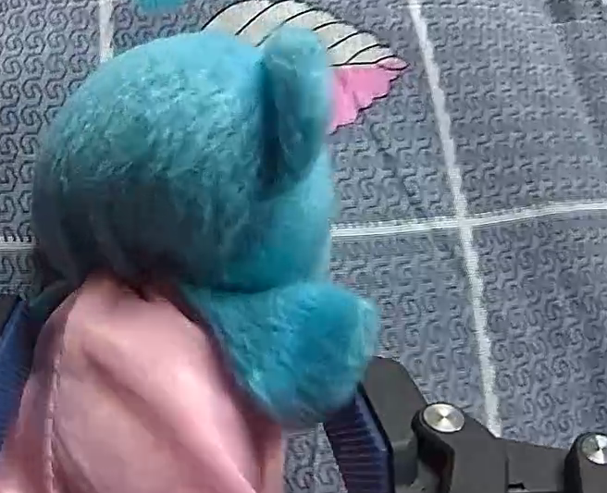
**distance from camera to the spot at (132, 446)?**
It's 0.086 meters away.

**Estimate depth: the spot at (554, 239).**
Roughly 0.172 meters from the viewpoint.

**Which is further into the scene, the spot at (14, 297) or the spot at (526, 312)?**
It's the spot at (526, 312).

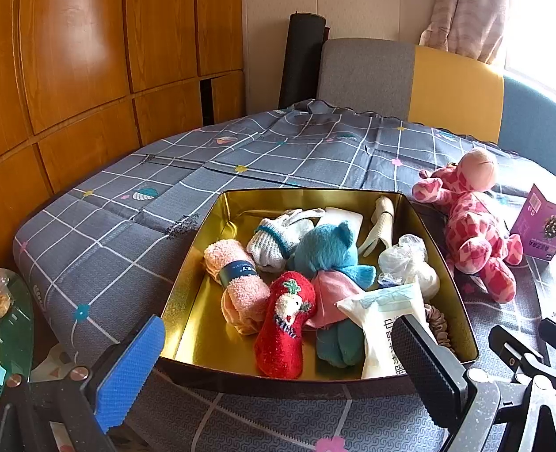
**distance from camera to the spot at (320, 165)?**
It's 0.566 meters away.

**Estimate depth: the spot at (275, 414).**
Roughly 0.185 meters from the viewpoint.

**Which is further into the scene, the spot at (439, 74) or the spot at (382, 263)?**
It's the spot at (439, 74).

